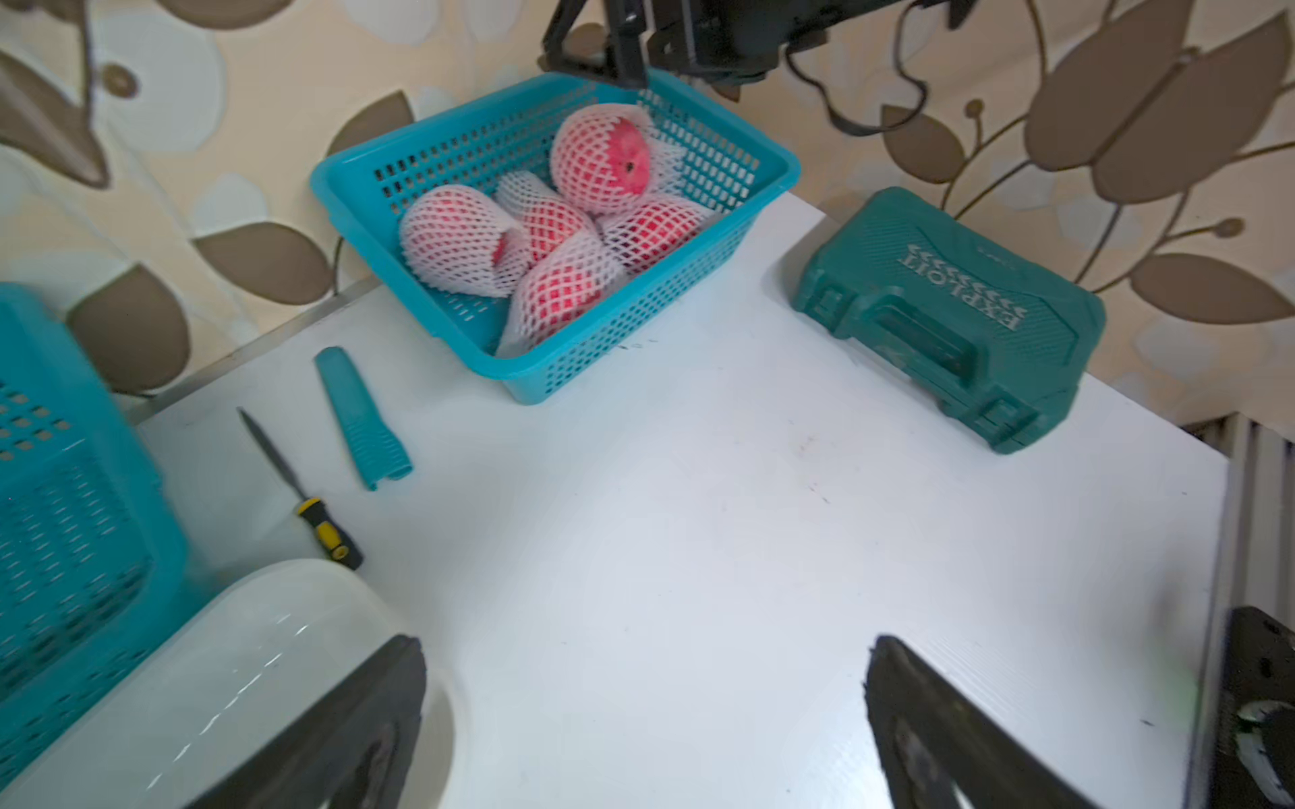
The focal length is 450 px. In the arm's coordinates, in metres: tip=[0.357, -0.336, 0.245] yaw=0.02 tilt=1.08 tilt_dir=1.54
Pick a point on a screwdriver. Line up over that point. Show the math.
Screwdriver: pixel (295, 476)
Going straight down, the gripper lands at: (608, 712)
Error right in the image ≈ -0.238 m
Error up in the image ≈ 0.138 m
Image right, in the arm's axes = (cos(yaw), sin(yaw)) = (cos(0.02), sin(0.02)) = (1.000, 0.020)
Image up, in the arm's axes = (-sin(yaw), cos(yaw)) = (-0.020, 1.000)
Move = error right × image right + error up × image up = -0.238 × (1.000, 0.020) + 0.138 × (-0.020, 1.000) = (-0.241, 0.133) m
Target = tip + move = (0.357, -0.336) + (-0.241, 0.133) = (0.116, -0.203) m
Distance to move = √((-0.241)² + 0.133²) = 0.275 m
Lined up already (within 0.02 m)? 0.275 ≥ 0.02, so no
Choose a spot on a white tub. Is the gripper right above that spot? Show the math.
White tub: pixel (245, 665)
Going straight down, the gripper lands at: (608, 712)
Error right in the image ≈ -0.214 m
Error up in the image ≈ 0.021 m
Image right, in the arm's axes = (cos(yaw), sin(yaw)) = (cos(0.02), sin(0.02)) = (1.000, 0.020)
Image up, in the arm's axes = (-sin(yaw), cos(yaw)) = (-0.020, 1.000)
Move = error right × image right + error up × image up = -0.214 × (1.000, 0.020) + 0.021 × (-0.020, 1.000) = (-0.214, 0.017) m
Target = tip + move = (0.357, -0.336) + (-0.214, 0.017) = (0.143, -0.319) m
Distance to move = √((-0.214)² + 0.017²) = 0.215 m
Lined up (within 0.02 m)? 0.215 ≥ 0.02, so no
